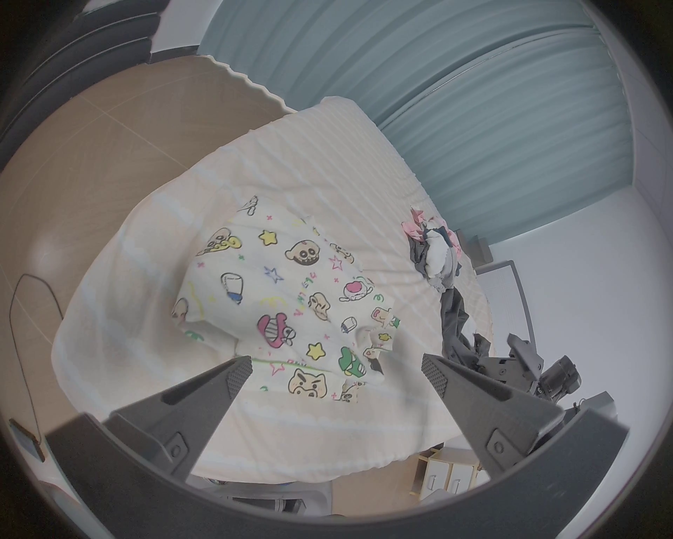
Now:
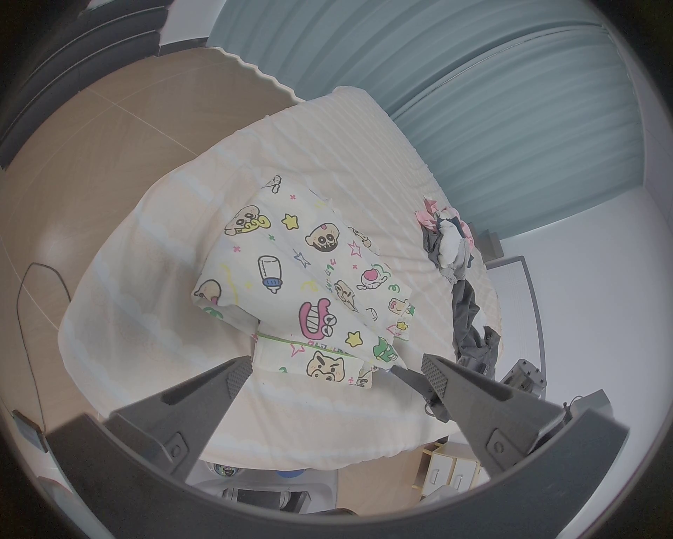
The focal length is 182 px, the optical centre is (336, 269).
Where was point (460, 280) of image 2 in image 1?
[448, 289]
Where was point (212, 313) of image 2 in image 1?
[193, 336]
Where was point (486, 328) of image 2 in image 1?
[476, 336]
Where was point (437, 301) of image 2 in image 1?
[425, 311]
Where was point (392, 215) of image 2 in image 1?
[377, 228]
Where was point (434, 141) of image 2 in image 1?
[421, 150]
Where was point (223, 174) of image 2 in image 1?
[204, 195]
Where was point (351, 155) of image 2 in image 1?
[335, 169]
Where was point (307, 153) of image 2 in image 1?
[290, 169]
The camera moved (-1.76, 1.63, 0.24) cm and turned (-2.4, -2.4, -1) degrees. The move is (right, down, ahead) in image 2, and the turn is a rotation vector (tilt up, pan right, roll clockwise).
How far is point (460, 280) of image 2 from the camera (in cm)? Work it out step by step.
Same point in image 1: (448, 289)
Lens distortion: too large to triangulate
Estimated depth ≈ 69.3 cm
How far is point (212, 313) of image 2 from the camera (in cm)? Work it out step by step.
Same point in image 1: (193, 336)
Lens distortion: too large to triangulate
Estimated depth ≈ 16.0 cm
